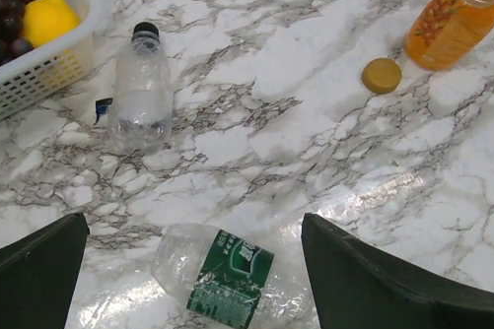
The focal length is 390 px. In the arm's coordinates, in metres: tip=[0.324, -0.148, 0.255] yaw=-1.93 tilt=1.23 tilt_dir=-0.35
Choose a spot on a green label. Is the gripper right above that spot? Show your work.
Green label: at (236, 269)
Where the gripper would land: (208, 275)
Gap right in the picture ≈ 0.023 m
Gap up in the picture ≈ 0.004 m
Picture right, in the arm's axes = (cos(yaw), sin(yaw)) = (cos(-1.93), sin(-1.93)) = (-0.352, -0.936)
Picture up, in the arm's axes = (-sin(yaw), cos(yaw)) = (0.936, -0.352)
Move = gap right × picture right + gap up × picture up = 0.023 × (-0.352, -0.936) + 0.004 × (0.936, -0.352) = (-0.004, -0.023) m
New position = tip + move = (0.324, -0.148) + (-0.004, -0.023) = (0.320, -0.171) m
Length of the move = √((-0.004)² + (-0.023)²) = 0.023 m
Lined up (within 0.02 m)? 0.023 ≥ 0.02, so no
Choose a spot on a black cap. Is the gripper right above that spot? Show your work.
Black cap: at (143, 27)
Where the gripper would land: (208, 275)
Gap right in the picture ≈ -0.072 m
Gap up in the picture ≈ 0.272 m
Picture right, in the arm's axes = (cos(yaw), sin(yaw)) = (cos(-1.93), sin(-1.93)) = (-0.352, -0.936)
Picture up, in the arm's axes = (-sin(yaw), cos(yaw)) = (0.936, -0.352)
Move = gap right × picture right + gap up × picture up = -0.072 × (-0.352, -0.936) + 0.272 × (0.936, -0.352) = (0.280, -0.028) m
New position = tip + move = (0.324, -0.148) + (0.280, -0.028) = (0.604, -0.176) m
Length of the move = √(0.280² + (-0.028)²) = 0.281 m
Lined up (within 0.02 m)? 0.281 ≥ 0.02, so no
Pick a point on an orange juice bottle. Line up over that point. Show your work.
Orange juice bottle: at (457, 20)
Where the gripper would land: (208, 275)
Gap right in the picture ≈ 0.241 m
Gap up in the picture ≈ 0.232 m
Picture right, in the arm's axes = (cos(yaw), sin(yaw)) = (cos(-1.93), sin(-1.93)) = (-0.352, -0.936)
Picture up, in the arm's axes = (-sin(yaw), cos(yaw)) = (0.936, -0.352)
Move = gap right × picture right + gap up × picture up = 0.241 × (-0.352, -0.936) + 0.232 × (0.936, -0.352) = (0.132, -0.307) m
New position = tip + move = (0.324, -0.148) + (0.132, -0.307) = (0.456, -0.455) m
Length of the move = √(0.132² + (-0.307)²) = 0.334 m
Lined up before the move (within 0.02 m)? 0.334 ≥ 0.02, so no
